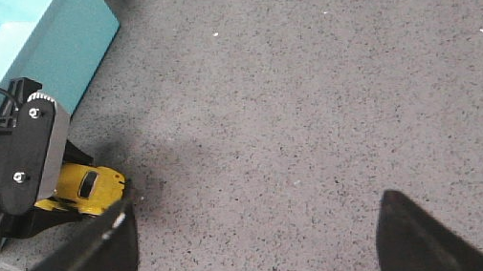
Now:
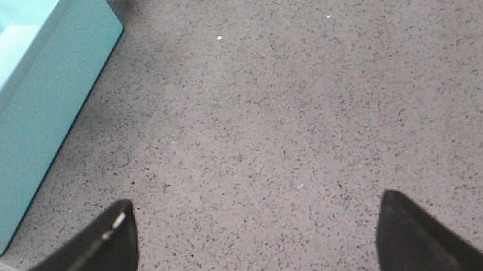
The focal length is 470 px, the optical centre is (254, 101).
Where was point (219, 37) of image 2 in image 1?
[216, 34]
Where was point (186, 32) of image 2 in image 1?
[182, 29]
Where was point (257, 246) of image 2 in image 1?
[254, 242]
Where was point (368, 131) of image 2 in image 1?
[365, 127]
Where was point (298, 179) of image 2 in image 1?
[295, 176]
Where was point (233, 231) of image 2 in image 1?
[230, 227]
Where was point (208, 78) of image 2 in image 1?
[205, 75]
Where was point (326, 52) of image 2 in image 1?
[323, 48]
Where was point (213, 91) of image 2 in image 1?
[210, 87]
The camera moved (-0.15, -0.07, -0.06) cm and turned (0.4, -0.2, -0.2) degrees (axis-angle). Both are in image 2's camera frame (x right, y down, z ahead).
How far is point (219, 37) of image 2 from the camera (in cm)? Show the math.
Match in image 1: (216, 34)
Lens distortion: small
Corrected for the turn = (216, 34) rotated by (-0.4, 0.2, 0.2) degrees = (218, 37)
Disparity in x = 218 - 219 = -1 px, too small to triangulate
Depth by eye ~ 53.4 cm
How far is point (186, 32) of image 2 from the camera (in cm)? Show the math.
Match in image 1: (182, 29)
Lens distortion: small
Corrected for the turn = (182, 29) rotated by (-0.4, 0.2, 0.2) degrees = (184, 32)
Disparity in x = 184 - 186 = -2 px, too small to triangulate
Depth by eye ~ 55.9 cm
